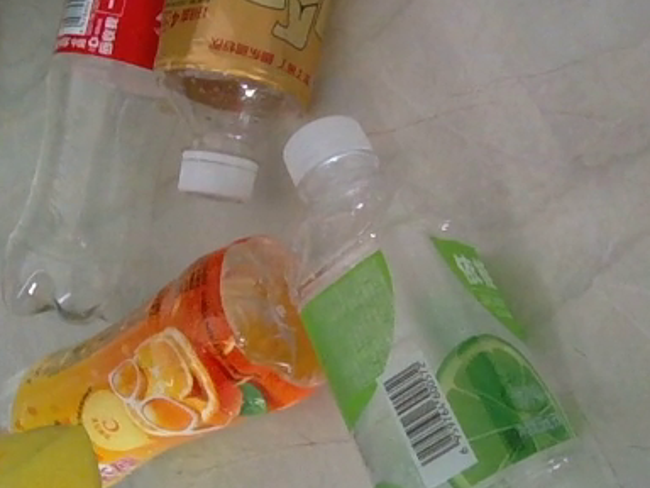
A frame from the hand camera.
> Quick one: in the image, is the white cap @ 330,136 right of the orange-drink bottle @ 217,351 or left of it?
Right.
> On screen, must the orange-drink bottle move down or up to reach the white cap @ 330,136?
Up.
